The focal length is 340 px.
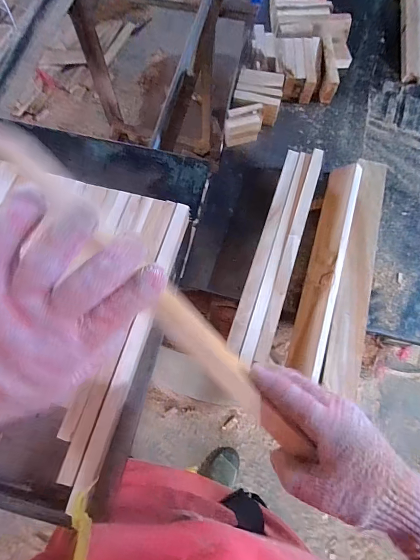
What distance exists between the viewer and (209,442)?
4.074ft

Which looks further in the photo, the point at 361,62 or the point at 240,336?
the point at 361,62

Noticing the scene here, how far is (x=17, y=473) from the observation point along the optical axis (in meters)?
0.466

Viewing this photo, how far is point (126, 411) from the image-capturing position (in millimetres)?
486

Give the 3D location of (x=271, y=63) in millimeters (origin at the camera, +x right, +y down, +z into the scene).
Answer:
(118, -418, 650)

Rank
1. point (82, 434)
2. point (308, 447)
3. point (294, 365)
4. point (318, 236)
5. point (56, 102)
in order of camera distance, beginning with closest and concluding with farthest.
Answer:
1. point (308, 447)
2. point (82, 434)
3. point (294, 365)
4. point (318, 236)
5. point (56, 102)

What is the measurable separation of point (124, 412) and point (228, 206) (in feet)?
1.220

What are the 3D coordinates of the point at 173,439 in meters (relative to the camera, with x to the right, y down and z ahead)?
(-0.134, 0.593, 1.253)

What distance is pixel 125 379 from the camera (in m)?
0.454

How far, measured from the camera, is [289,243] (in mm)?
517

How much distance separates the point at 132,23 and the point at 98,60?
95.9cm

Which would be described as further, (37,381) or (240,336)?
(240,336)

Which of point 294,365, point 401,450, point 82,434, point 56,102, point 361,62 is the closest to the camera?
point 82,434

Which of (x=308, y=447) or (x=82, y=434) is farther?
(x=82, y=434)

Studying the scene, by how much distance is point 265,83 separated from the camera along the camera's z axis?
2.082ft

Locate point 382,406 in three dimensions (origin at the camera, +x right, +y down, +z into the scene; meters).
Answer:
(0.686, 0.505, 1.342)

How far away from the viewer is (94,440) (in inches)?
16.80

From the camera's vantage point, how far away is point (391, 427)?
132.2 cm

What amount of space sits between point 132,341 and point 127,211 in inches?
8.11

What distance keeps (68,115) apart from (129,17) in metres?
0.683

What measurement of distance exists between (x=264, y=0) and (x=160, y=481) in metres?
1.053

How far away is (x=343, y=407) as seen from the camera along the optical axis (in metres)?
0.287
